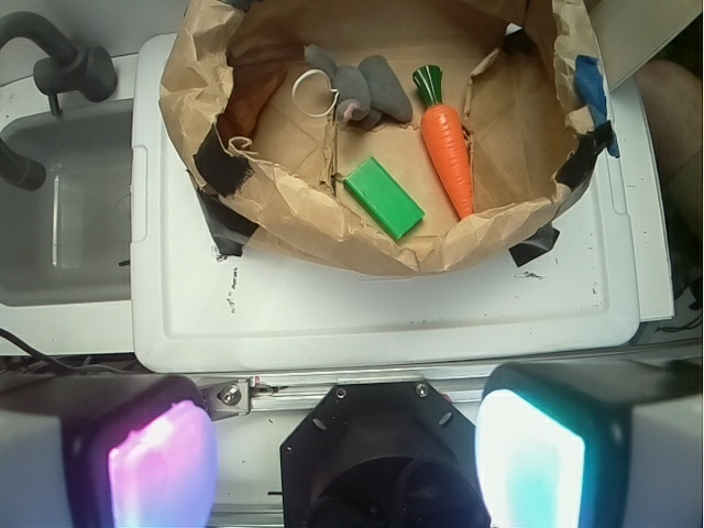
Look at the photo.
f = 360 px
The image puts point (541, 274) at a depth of 29 centimeters.
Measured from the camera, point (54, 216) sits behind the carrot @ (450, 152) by 11 centimeters.
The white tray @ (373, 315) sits 29 centimeters from the camera.
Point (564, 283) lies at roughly 29 centimeters from the camera.
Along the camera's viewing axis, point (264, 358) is 29 centimeters out.
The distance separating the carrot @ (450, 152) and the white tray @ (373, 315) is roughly 14 centimeters.
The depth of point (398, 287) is 29 centimeters.
